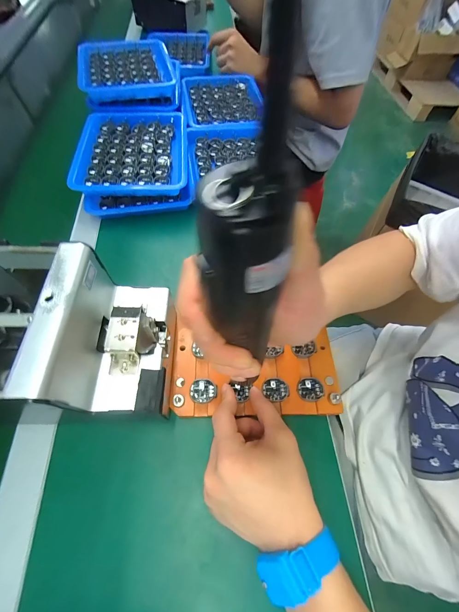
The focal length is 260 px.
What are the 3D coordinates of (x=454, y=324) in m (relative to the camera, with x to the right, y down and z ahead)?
(0.248, 0.021, 0.286)

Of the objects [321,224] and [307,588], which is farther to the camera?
[321,224]

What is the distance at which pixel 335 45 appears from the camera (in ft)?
1.78

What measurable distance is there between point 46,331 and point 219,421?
0.15 m

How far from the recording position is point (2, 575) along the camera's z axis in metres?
0.23

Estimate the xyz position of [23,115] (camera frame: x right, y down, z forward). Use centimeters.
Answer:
(-104.6, -96.6, 131.9)

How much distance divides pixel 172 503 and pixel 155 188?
39.9 centimetres

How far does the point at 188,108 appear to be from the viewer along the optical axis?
556mm

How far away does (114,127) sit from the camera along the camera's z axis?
46.9 cm

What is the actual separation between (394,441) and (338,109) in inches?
30.53

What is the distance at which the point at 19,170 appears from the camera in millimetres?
1322

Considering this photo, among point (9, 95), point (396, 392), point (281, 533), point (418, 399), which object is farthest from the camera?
point (9, 95)

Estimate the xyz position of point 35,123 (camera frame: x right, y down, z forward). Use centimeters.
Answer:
(-102.6, -96.5, 137.4)

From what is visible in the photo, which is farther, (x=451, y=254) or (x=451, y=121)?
(x=451, y=121)

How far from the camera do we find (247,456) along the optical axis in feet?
0.68

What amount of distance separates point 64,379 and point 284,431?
193 millimetres

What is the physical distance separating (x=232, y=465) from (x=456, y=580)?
32.9 centimetres

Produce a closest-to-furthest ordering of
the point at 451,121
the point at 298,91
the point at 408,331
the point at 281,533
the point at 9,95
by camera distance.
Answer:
the point at 281,533, the point at 408,331, the point at 298,91, the point at 9,95, the point at 451,121

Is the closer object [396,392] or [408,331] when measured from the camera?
[396,392]

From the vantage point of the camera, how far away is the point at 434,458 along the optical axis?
10.89 inches

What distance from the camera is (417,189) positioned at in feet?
3.17

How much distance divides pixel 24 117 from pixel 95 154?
4.631ft

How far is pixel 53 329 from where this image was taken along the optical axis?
0.589 ft
